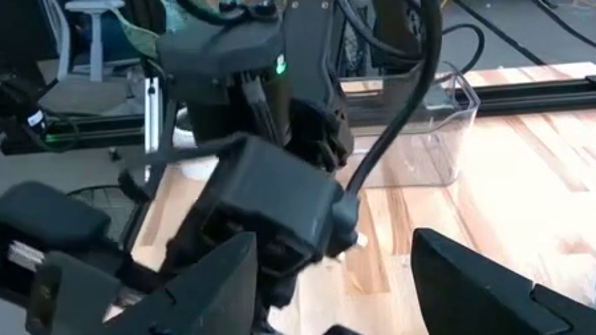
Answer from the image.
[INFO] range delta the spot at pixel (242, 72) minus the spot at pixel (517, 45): -280.4 centimetres
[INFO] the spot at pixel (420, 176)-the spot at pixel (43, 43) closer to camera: the spot at pixel (420, 176)
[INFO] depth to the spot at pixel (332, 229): 16.4 centimetres
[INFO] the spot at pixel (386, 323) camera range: 37.4 centimetres
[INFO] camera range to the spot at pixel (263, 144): 16.5 centimetres
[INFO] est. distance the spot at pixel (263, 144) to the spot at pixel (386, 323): 27.0 centimetres
